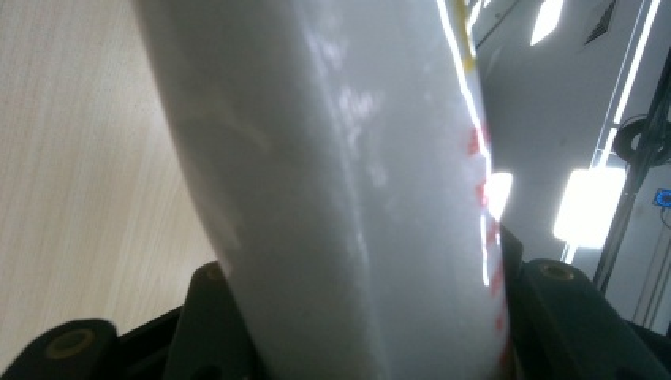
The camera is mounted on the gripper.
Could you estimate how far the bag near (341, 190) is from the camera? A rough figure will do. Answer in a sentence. The bag near (341, 190) is at a depth of 5 cm.
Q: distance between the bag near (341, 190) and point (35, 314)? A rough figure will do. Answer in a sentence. From the bag near (341, 190) to point (35, 314) it is 22 cm.
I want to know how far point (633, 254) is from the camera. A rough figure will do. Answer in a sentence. As far as I can tell, point (633, 254) is 253 cm from the camera.
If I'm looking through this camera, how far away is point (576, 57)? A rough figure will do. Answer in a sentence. The depth of point (576, 57) is 284 cm.
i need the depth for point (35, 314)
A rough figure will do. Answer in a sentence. Point (35, 314) appears at a camera distance of 18 cm.
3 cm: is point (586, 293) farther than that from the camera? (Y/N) Y
